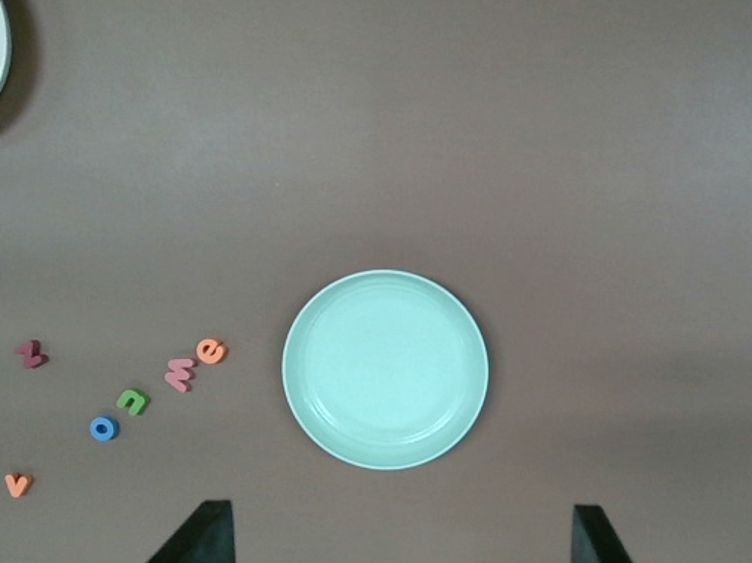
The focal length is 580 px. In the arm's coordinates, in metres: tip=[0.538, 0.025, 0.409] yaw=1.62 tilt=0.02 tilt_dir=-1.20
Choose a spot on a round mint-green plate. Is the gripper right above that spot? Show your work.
Round mint-green plate: pixel (384, 350)
Spot straight below the gripper: (439, 317)
Error right in the picture ≈ -0.055 m
Error up in the picture ≈ -0.033 m
Picture right, in the arm's axes = (cos(yaw), sin(yaw)) = (cos(1.62), sin(1.62)) = (-0.049, 0.999)
Picture up, in the arm's axes = (-sin(yaw), cos(yaw)) = (-0.999, -0.049)
Move = error right × picture right + error up × picture up = -0.055 × (-0.049, 0.999) + (-0.033) × (-0.999, -0.049) = (0.036, -0.053) m
New position = tip + move = (0.538, 0.025) + (0.036, -0.053) = (0.574, -0.028) m
Distance to move = √(0.036² + (-0.053)²) = 0.064 m
Lined up (within 0.02 m)? 0.064 ≥ 0.02, so no
